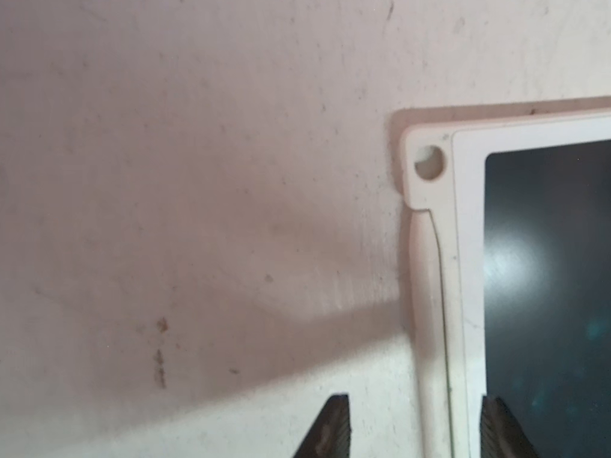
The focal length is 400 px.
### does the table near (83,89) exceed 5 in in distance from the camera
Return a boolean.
false

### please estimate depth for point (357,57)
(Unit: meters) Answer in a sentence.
From where the picture was taken, point (357,57) is about 0.090 m away.

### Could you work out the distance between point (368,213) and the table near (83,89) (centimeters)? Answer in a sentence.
Measured in 3D, the distance from point (368,213) to the table near (83,89) is 6.4 cm.

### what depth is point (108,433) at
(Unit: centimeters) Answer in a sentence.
The z-distance from the camera to point (108,433) is 11.8 cm.

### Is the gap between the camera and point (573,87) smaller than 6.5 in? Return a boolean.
true

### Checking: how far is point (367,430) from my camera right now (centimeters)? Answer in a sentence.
In camera coordinates, point (367,430) has a depth of 12.3 cm.

